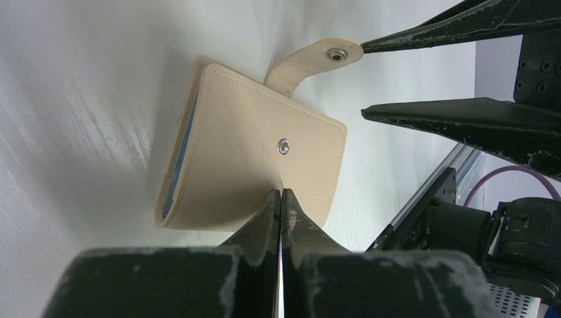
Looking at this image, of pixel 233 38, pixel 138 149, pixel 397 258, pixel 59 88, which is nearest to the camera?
pixel 397 258

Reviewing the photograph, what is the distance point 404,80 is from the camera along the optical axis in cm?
28.1

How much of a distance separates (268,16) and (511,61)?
1.651 ft

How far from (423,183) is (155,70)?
0.329m

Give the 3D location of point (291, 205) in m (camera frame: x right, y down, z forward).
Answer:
(0.003, 0.018, 0.116)

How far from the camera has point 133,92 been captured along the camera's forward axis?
4.53 inches

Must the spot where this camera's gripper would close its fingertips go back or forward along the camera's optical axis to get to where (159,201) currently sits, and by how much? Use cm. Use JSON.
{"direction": "back", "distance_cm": 2.1}

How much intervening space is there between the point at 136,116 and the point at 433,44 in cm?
12.8

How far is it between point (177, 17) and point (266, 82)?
0.055 metres

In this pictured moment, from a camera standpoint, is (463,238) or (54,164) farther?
(463,238)

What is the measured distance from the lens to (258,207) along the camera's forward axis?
14.4 centimetres

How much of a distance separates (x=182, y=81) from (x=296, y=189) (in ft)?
0.262

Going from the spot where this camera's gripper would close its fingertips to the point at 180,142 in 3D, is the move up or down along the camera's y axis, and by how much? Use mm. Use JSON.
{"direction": "up", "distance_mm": 27}

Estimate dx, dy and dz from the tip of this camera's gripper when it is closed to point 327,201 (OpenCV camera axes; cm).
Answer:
(2.9, 0.7, 3.0)

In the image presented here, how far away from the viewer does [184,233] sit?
13.8 cm

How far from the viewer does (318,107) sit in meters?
0.195

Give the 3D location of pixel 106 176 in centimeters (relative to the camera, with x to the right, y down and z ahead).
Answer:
(-7.1, 0.7, 11.2)

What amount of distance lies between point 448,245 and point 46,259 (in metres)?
0.344

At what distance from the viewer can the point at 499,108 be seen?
122 mm

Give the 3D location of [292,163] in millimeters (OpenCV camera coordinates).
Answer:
(4, 2, 154)

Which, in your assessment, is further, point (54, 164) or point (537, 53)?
point (537, 53)

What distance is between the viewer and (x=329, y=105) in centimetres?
20.3

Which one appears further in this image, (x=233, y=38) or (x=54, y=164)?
(x=233, y=38)

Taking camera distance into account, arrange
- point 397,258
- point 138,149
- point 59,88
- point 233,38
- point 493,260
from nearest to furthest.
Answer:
point 397,258 → point 59,88 → point 138,149 → point 233,38 → point 493,260

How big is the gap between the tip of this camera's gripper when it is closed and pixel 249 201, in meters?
0.018

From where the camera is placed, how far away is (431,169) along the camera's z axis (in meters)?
0.363

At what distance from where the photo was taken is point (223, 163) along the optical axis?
124 millimetres
